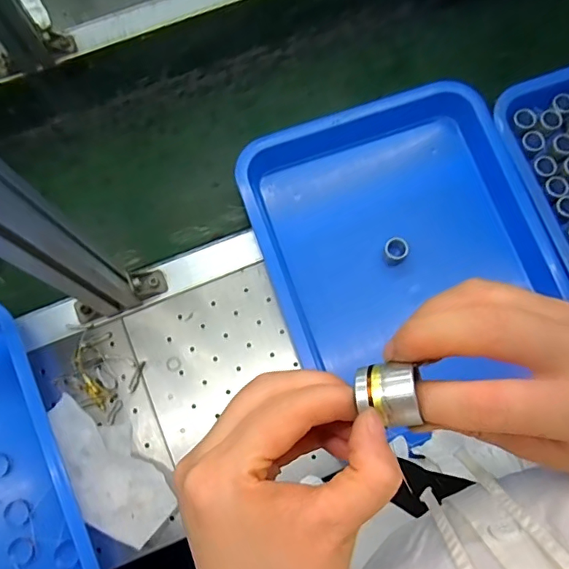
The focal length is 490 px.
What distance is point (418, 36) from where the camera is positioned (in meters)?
0.656

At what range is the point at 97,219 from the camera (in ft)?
1.957

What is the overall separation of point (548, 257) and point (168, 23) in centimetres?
54.9

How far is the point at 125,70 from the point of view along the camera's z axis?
65.0 centimetres

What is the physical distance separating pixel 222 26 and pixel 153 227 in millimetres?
289

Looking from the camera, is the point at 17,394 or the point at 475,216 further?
the point at 475,216

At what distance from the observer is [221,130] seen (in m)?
0.623

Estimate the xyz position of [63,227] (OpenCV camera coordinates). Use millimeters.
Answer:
(-172, -43, 400)

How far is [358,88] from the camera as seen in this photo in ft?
2.067

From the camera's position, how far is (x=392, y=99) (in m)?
0.595

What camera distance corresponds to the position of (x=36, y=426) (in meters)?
0.489

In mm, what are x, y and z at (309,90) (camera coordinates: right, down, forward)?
(33, -239, 640)

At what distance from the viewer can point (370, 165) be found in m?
0.594

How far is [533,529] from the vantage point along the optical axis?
0.624 feet

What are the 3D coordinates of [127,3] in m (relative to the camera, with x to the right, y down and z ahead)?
(-0.201, -0.358, 0.679)

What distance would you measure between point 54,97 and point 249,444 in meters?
0.617

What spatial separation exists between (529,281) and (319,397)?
44.9 centimetres

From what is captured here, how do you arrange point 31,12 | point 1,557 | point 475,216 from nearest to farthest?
point 1,557, point 475,216, point 31,12

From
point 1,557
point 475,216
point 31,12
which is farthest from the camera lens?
point 31,12

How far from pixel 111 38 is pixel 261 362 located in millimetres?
458

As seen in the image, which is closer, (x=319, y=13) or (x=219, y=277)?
(x=219, y=277)

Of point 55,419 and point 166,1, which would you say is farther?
point 166,1

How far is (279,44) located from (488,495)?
0.605 metres
